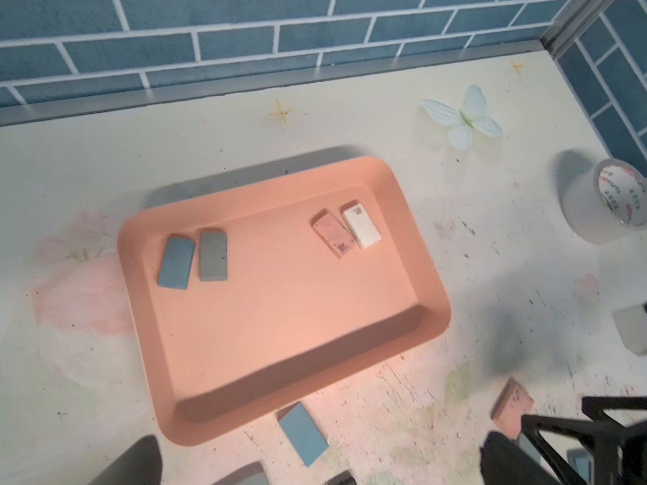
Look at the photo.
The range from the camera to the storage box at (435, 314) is 331 mm.
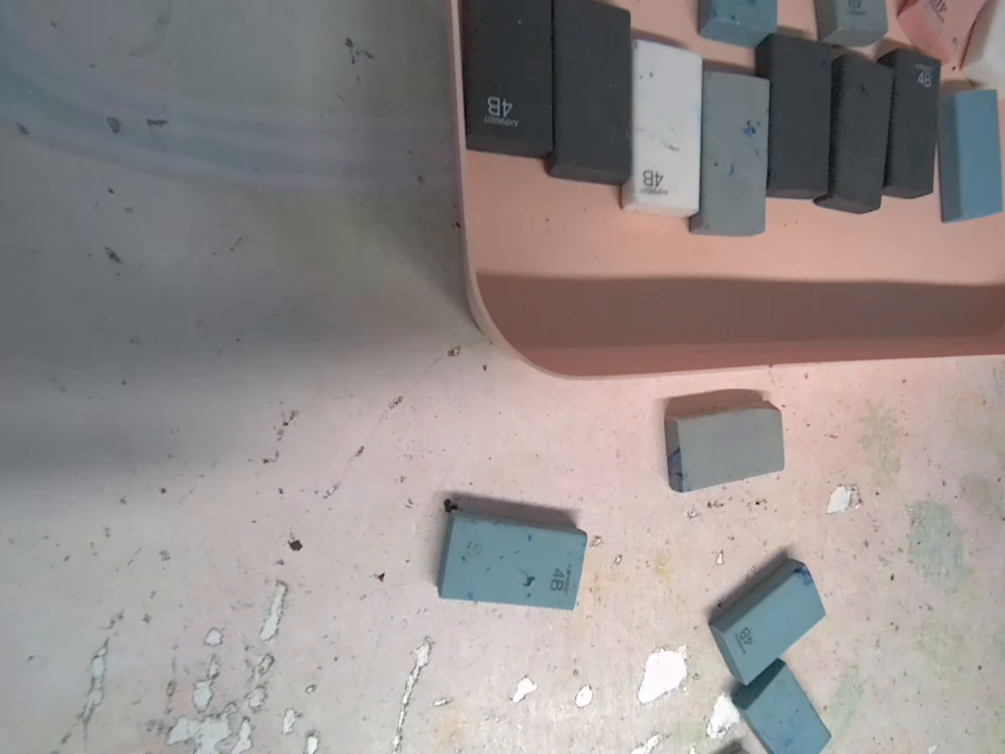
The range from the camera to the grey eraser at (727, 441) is 208 mm.
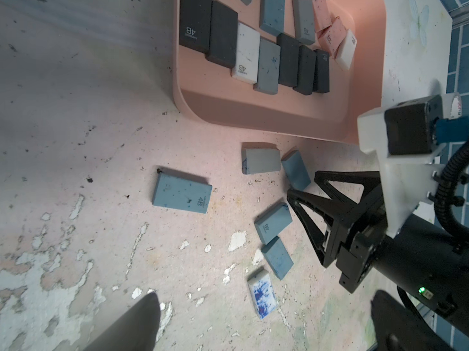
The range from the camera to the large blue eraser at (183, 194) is 180 mm.
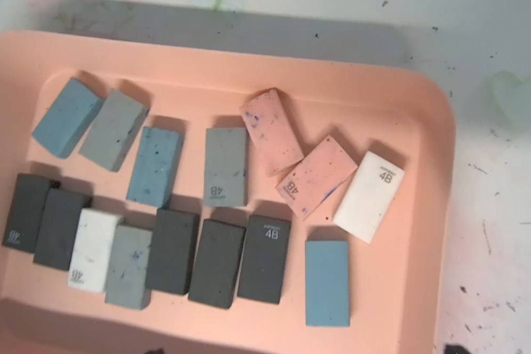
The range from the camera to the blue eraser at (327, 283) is 206 mm.
